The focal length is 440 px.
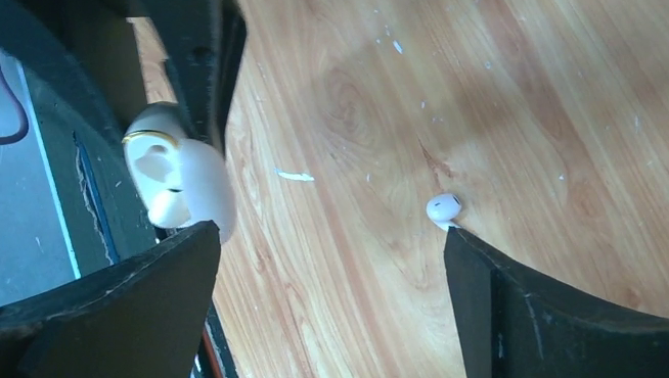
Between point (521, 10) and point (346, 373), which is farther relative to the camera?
point (346, 373)

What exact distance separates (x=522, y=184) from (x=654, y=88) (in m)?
0.071

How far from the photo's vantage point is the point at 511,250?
0.741 feet

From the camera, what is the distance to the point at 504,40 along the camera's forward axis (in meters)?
0.223

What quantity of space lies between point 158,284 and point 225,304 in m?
0.245

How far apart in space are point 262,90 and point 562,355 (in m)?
0.272

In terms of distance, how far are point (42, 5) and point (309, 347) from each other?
0.242 meters

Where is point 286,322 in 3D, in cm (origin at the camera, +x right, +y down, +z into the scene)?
(-3.2, 9.2, 30.3)

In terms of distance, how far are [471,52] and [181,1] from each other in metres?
0.164

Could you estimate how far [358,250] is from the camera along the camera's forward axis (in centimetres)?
27.2

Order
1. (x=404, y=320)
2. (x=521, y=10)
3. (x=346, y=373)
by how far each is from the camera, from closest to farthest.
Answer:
(x=521, y=10), (x=404, y=320), (x=346, y=373)

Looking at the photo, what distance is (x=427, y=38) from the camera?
24.5 centimetres

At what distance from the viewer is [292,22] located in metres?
0.293

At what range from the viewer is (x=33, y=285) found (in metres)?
0.473

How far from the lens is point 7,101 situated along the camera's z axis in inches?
19.05

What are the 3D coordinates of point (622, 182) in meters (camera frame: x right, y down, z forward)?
(0.134, -0.003, 0.199)

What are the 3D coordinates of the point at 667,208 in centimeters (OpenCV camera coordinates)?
(14.9, 0.9, 19.1)

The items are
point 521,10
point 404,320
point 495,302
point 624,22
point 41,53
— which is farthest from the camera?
point 404,320

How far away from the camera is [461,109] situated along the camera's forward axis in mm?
236

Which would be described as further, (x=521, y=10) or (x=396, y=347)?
(x=396, y=347)

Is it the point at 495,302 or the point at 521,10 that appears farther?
the point at 521,10

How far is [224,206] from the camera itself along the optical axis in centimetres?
17.3

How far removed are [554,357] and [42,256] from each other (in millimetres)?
521
